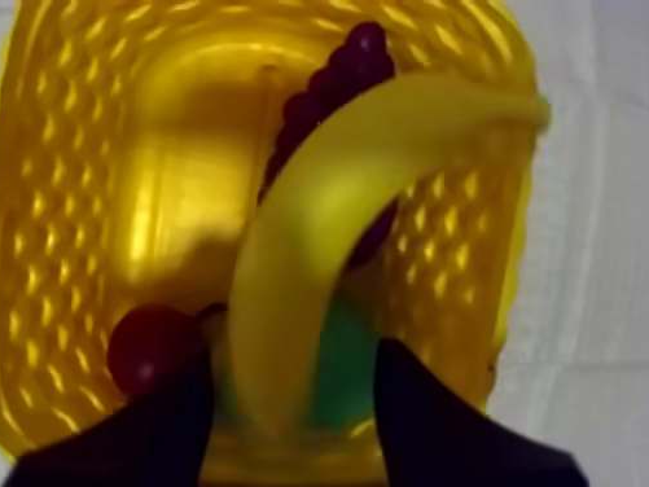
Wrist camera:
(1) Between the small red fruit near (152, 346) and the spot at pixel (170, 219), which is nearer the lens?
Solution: the small red fruit near (152, 346)
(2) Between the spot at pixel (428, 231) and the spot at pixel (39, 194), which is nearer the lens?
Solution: the spot at pixel (39, 194)
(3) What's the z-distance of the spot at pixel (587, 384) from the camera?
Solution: around 28.4 cm
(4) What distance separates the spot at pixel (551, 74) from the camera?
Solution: around 26.9 cm
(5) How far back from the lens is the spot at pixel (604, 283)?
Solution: around 28.1 cm
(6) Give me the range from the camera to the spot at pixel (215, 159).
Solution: around 24.8 cm
